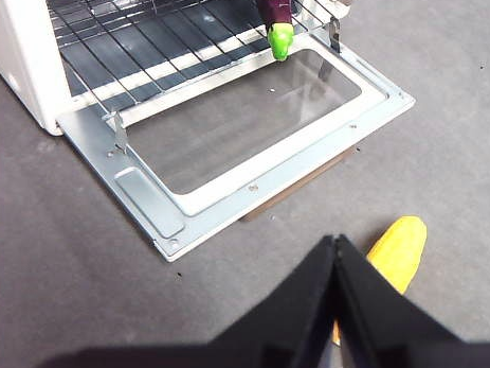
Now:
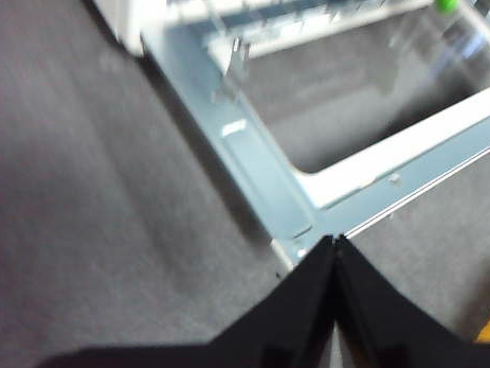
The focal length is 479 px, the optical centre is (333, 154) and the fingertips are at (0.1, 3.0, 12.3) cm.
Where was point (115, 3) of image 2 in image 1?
[34, 105]
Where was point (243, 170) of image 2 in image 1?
[132, 199]
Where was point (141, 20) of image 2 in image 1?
[54, 112]
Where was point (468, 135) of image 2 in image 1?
[319, 145]
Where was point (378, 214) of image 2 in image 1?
[239, 213]
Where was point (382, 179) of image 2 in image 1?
[243, 188]
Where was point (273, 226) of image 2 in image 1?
[153, 232]
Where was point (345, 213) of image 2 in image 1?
[211, 215]
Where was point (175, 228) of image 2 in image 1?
[98, 253]
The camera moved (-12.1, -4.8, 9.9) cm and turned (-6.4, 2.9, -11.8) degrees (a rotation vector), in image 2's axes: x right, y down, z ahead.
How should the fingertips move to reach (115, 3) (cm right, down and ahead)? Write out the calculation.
In image 1: (34, 105)
Lens distortion: small
Without the rotation = (34, 105) rotated by (6.4, -2.9, 11.8) degrees = (14, -19)
Parallax in x = 14 − 115 = -101 px
Pixels from centre = 14 − 333 = -319 px
Depth = (focal length × move right − pixels from centre × move ahead) / parallax = (479 × (-12.1) − (-319) × 9.9) / (-101) = (-5795.9 − (-3158.1)) / (-101) = -2637.8 / (-101) = 26.1 cm
Right of the camera = (x − centre x) × depth / focal length = (115 − 333) × 26.1 / 479 = -11.9 cm
Down from the camera = (y − centre y) × depth / focal length = (3 − 154) × 26.1 / 479 = -8.2 cm
Offset = (right, down, depth) − fingertips = (-11.9, -8.2, 26.1) − (0.1, 3.0, 12.3) = (-12.0, -11.2, 13.8) cm
Between the fingers? no
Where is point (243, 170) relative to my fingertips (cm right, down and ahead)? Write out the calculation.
In image 1: (132, 199)
Lens distortion: small
Without the rotation = (132, 199) rotated by (6.4, -2.9, 11.8) degrees = (103, 101)
Parallax in x = 103 − 243 = -140 px
Pixels from centre = 103 − 333 = -230 px
Depth = (focal length × move right − pixels from centre × move ahead) / parallax = (479 × (-12.1) − (-230) × 9.9) / (-140) = (-5795.9 − (-2277)) / (-140) = -3518.9 / (-140) = 25.1 cm
Right of the camera = (x − centre x) × depth / focal length = (243 − 333) × 25.1 / 479 = -4.7 cm
Down from the camera = (y − centre y) × depth / focal length = (170 − 154) × 25.1 / 479 = 0.8 cm
Offset = (right, down, depth) − fingertips = (-4.7, 0.8, 25.1) − (0.1, 3.0, 12.3) = (-4.8, -2.2, 12.8) cm
Between the fingers? no
